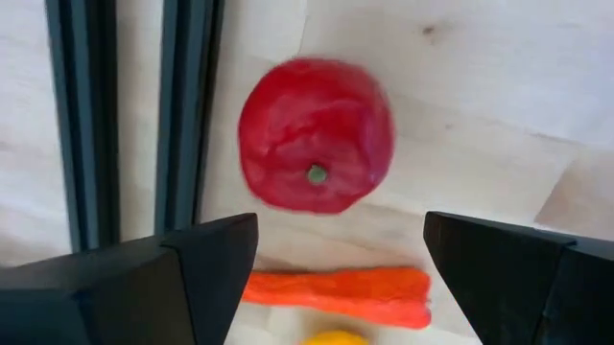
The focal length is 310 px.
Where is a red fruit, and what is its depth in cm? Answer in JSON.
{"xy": [317, 135], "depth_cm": 10.8}
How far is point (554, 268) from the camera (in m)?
0.06
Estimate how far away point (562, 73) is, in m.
0.14
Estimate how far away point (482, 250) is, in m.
0.08
